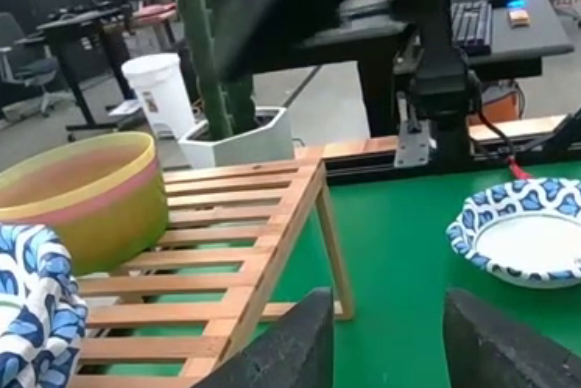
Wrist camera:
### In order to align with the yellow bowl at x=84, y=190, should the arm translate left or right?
left

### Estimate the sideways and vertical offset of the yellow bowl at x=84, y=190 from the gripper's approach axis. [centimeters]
16.6 cm left, 3.0 cm down

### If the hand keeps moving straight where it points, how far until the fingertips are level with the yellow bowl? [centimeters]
19.3 cm

